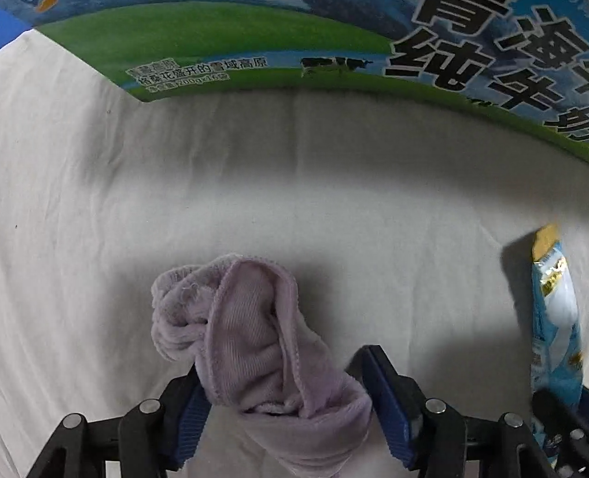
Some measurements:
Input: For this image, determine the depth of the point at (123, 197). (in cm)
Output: 13.0 cm from the camera.
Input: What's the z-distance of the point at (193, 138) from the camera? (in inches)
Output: About 5.1 in from the camera.
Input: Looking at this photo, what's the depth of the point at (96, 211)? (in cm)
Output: 13.1 cm.
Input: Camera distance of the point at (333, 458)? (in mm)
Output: The depth is 77 mm.
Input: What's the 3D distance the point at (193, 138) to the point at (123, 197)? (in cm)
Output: Roughly 4.8 cm.
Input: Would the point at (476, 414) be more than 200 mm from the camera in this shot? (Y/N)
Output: N
